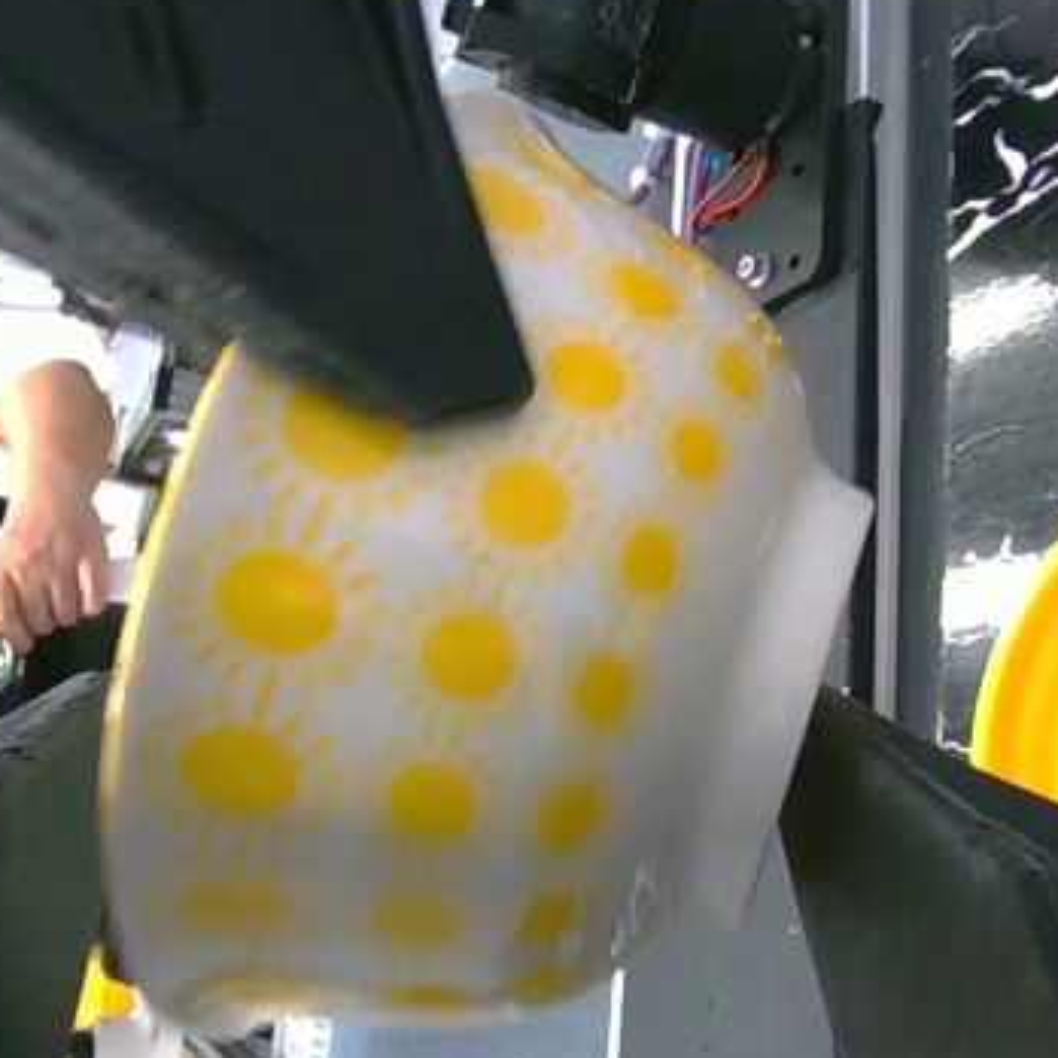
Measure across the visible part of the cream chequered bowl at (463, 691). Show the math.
Real size ≈ 8.7 cm
Opposite edges: (358, 1015), (613, 197)
Size in the image = sqrt((613 - 358)^2 + (1015 - 197)^2) = 857 px
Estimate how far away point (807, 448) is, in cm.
12.2
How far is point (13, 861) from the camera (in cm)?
11.3
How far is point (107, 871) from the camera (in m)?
0.108
